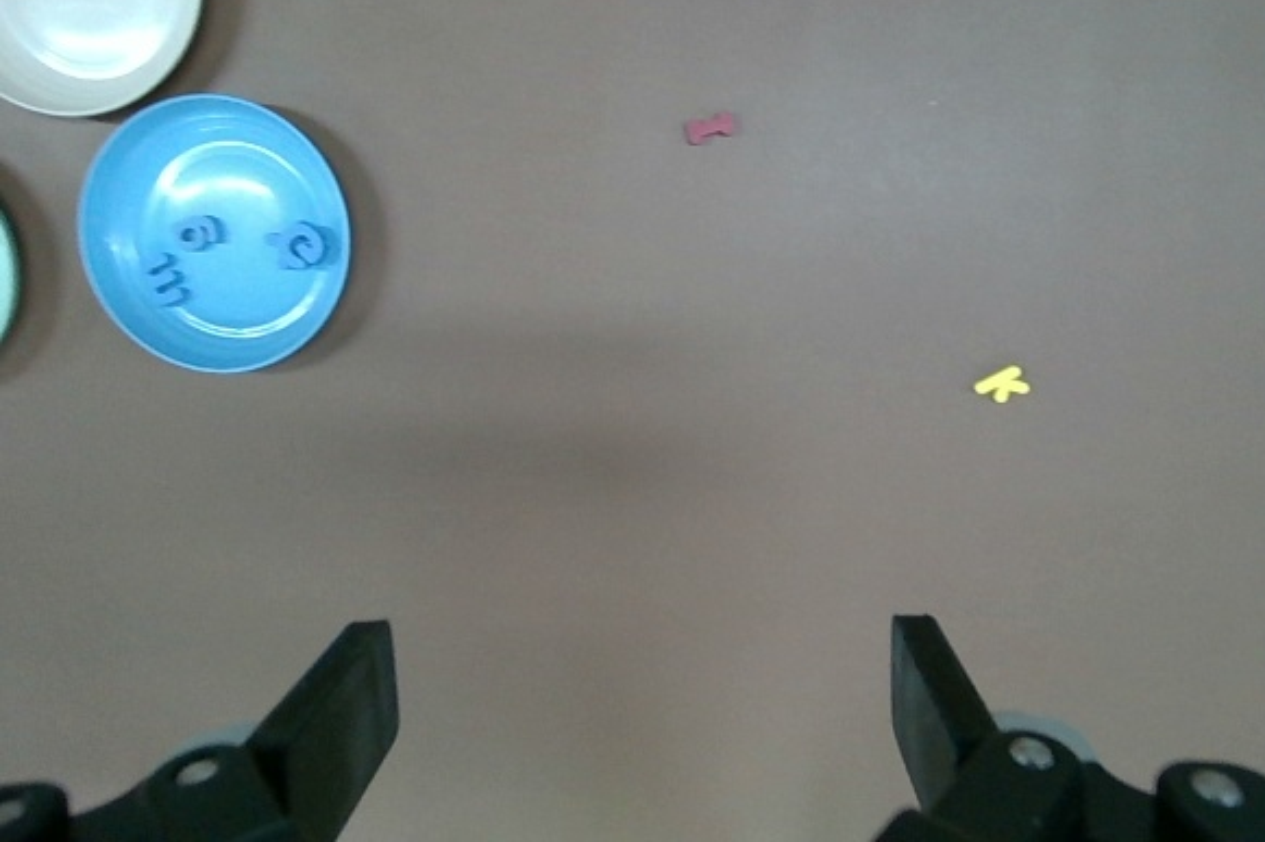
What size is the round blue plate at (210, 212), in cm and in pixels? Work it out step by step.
True size ~ 19.5 cm
Edges: (214, 96), (214, 370)
Size in pixels = 370 - 96 = 274 px
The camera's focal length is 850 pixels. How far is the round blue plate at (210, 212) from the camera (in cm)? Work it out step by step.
Distance from the camera = focal length * true size / size in pixels = 850 * 19.5 / 274 = 60.5 cm
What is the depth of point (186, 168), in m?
0.605
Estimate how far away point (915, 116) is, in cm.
58.2
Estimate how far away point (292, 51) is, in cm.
59.7
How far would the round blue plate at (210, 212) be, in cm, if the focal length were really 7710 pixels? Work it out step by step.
Distance from the camera = focal length * true size / size in pixels = 7710 * 19.5 / 274 = 548.7 cm
